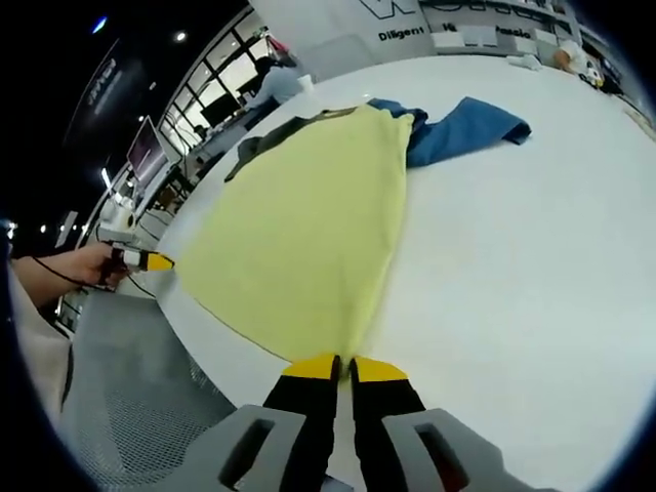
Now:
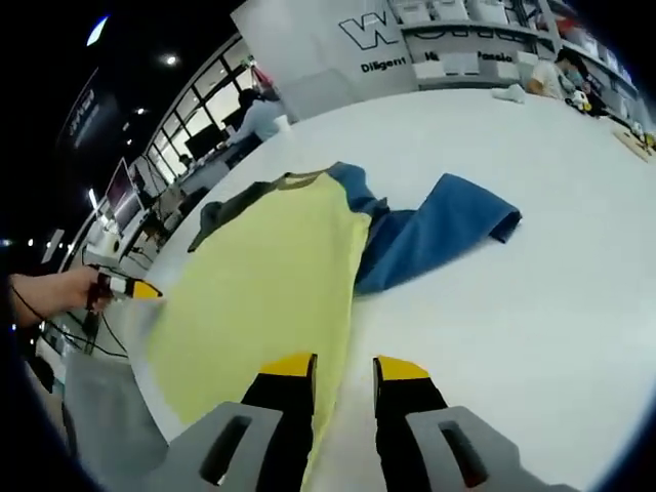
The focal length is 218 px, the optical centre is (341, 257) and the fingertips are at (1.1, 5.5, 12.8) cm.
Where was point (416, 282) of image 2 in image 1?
[451, 161]
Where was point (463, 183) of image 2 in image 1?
[482, 104]
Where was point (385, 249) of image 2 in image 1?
[426, 136]
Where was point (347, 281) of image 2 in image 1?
[399, 156]
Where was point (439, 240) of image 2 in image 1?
[467, 135]
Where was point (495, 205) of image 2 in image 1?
[509, 118]
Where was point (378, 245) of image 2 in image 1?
[420, 136]
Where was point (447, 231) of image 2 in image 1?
[472, 130]
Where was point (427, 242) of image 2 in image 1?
[458, 135]
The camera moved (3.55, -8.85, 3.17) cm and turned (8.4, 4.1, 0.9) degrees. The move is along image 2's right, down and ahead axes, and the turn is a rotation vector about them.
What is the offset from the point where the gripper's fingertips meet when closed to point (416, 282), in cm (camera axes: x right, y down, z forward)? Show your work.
Same point in image 1: (451, 161)
Lens distortion: too large to triangulate
Depth ≈ 16.7 cm
Right of the camera ≈ 6.0 cm
Down from the camera ≈ 2.0 cm
Offset = (right, down, depth) − fingertips = (6.0, 2.0, 16.7) − (1.1, 5.5, 12.8) = (4.9, -3.5, 3.9) cm
Is that point where the fingertips would close? no
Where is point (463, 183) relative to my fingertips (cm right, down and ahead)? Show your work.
Same point in image 1: (482, 104)
Lens distortion: too large to triangulate
Depth ≈ 17.2 cm
Right of the camera ≈ 11.4 cm
Down from the camera ≈ -7.0 cm
Offset = (right, down, depth) − fingertips = (11.4, -7.0, 17.2) − (1.1, 5.5, 12.8) = (10.3, -12.5, 4.4) cm
Is that point where the fingertips would close? no
